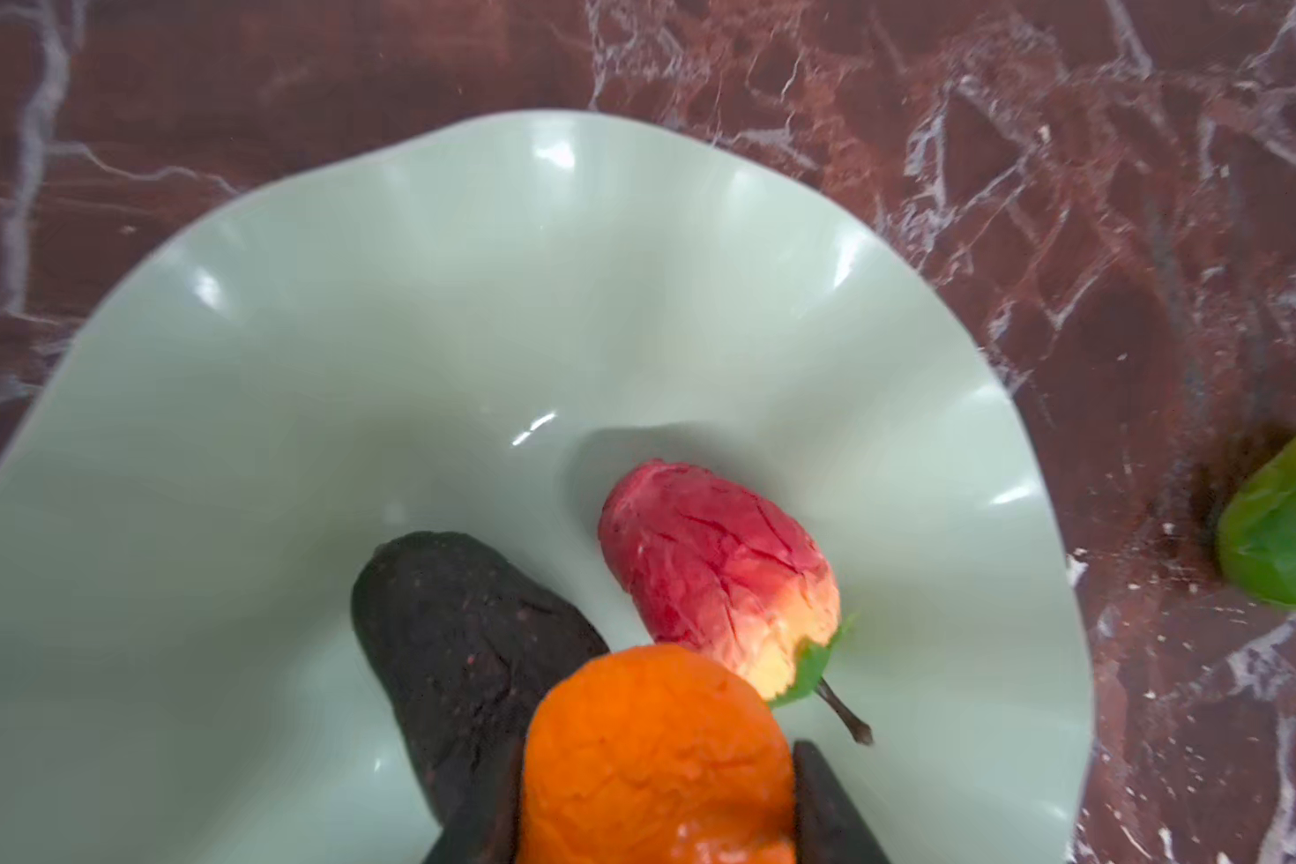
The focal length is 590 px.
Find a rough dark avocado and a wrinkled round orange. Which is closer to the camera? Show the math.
Rough dark avocado: at (458, 635), depth ≈ 12.6 cm
Wrinkled round orange: at (651, 793), depth ≈ 7.6 cm
Compare the depths: 7.6 < 12.6
Closer to the camera: wrinkled round orange
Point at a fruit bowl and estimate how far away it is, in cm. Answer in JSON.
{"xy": [275, 370], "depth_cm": 12.0}
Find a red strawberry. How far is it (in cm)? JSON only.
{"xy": [721, 572], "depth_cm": 14.2}
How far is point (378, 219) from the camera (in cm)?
11.8
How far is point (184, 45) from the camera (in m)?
0.17
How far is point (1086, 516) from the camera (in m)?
0.23
